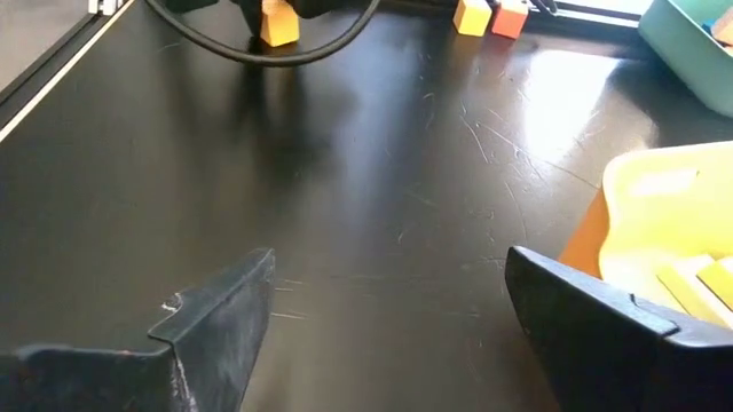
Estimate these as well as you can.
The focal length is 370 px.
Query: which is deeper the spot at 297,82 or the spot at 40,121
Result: the spot at 297,82
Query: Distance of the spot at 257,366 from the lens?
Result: 16.0 centimetres
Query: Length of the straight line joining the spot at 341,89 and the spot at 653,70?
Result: 39.2 centimetres
